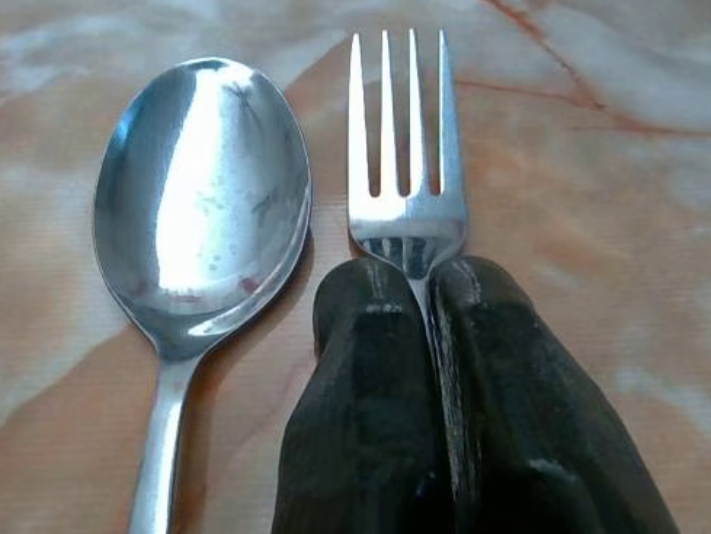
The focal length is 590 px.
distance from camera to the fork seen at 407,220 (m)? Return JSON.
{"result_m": 0.123}
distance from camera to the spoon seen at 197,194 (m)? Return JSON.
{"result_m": 0.108}
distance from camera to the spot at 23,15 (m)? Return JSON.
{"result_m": 0.158}
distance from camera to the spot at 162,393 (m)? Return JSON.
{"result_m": 0.092}
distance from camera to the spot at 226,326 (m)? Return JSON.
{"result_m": 0.100}
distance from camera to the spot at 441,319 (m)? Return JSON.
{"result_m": 0.092}
